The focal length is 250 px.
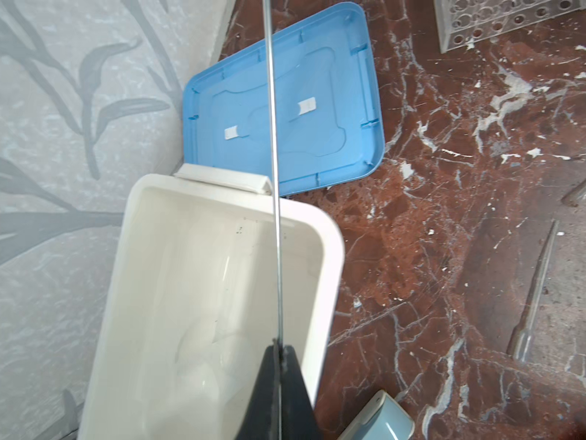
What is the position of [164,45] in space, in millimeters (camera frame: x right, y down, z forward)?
(-219, -277, 407)

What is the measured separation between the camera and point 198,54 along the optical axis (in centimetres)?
46.7

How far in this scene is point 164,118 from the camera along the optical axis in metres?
0.441

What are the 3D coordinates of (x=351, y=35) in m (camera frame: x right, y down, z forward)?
(0.083, -0.251, 0.361)

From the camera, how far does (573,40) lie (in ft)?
0.906

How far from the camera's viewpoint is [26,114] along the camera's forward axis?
0.285m

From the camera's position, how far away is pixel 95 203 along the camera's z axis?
1.239ft

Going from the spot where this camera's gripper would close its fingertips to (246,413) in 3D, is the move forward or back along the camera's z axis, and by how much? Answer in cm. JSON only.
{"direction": "back", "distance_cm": 3.2}

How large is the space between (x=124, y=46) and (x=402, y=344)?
0.549 m

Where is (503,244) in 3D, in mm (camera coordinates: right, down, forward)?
(230, 25, 282)

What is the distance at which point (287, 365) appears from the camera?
0.080 m

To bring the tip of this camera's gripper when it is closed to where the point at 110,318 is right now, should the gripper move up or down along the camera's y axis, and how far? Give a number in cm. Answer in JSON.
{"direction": "down", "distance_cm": 4.9}

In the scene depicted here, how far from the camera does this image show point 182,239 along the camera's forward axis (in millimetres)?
321

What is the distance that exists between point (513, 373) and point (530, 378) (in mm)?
13

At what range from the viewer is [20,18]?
0.261 m

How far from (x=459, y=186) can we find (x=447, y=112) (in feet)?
0.286

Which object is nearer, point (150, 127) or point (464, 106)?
point (464, 106)

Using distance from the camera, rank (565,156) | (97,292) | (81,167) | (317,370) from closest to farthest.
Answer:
(317,370) → (565,156) → (81,167) → (97,292)

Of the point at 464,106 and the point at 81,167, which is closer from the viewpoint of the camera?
the point at 464,106

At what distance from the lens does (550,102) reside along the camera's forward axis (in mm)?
279

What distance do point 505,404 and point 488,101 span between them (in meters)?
0.312

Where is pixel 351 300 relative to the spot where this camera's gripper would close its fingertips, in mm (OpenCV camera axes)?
(82, 50, 241)

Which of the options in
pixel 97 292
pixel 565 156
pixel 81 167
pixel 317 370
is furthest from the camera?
pixel 97 292

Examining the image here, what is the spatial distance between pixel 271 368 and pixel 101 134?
1.423ft

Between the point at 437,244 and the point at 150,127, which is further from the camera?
the point at 150,127

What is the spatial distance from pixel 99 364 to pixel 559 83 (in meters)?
0.572

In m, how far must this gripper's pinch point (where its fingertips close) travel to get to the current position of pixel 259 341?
0.310
